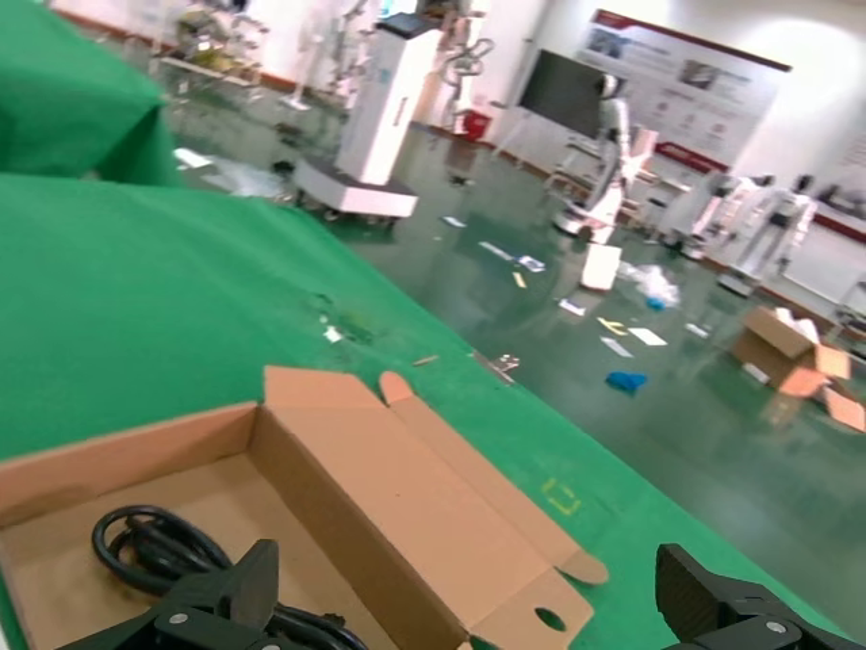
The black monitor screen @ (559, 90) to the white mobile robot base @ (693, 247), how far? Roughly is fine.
2350mm

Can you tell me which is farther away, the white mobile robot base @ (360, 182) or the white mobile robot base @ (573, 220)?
the white mobile robot base @ (573, 220)

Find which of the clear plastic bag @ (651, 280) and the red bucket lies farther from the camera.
the red bucket

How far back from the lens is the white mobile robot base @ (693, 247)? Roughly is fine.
5864mm

